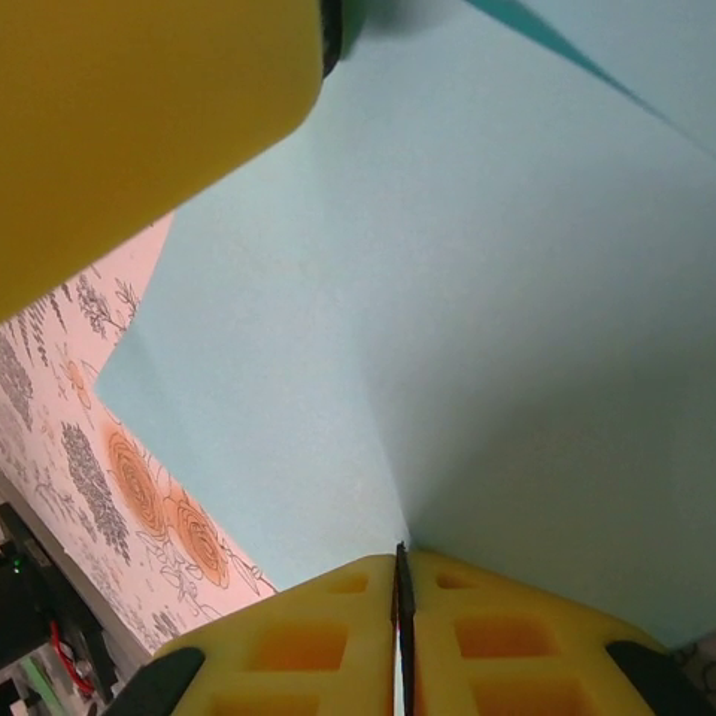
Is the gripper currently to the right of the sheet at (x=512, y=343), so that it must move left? no
